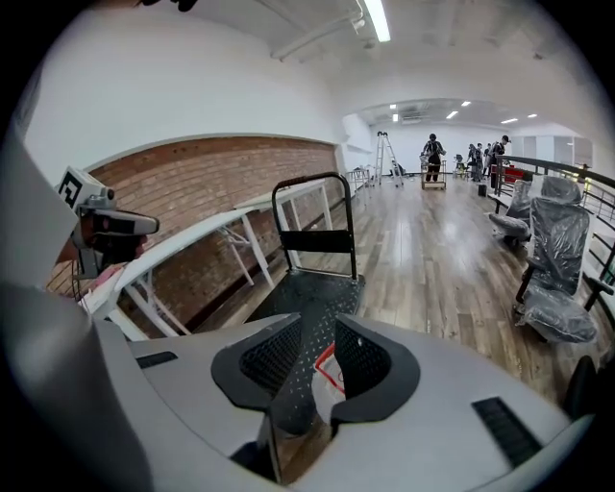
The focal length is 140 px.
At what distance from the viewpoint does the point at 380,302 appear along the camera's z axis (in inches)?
35.21

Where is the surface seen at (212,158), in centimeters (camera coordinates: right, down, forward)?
(-90.0, -78.2, 100.7)

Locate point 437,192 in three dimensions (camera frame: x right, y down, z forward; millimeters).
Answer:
(3013, -1324, 2804)

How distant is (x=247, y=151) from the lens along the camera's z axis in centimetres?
129.0

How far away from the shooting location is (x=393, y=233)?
5.444ft

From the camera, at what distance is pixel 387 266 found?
1.180m

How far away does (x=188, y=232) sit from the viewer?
0.717 m

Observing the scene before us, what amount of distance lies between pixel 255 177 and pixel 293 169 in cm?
71.7

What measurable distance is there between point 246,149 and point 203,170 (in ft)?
1.775

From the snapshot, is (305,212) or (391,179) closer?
(305,212)

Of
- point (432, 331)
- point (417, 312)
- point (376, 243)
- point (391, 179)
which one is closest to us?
point (432, 331)

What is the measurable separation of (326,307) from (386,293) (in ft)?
1.557

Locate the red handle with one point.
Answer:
[325, 356]

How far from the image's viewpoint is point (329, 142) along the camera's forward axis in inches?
100.16

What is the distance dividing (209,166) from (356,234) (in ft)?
5.800

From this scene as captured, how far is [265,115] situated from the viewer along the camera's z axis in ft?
4.085

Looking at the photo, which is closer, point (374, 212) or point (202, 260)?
point (202, 260)

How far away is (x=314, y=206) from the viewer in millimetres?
2484
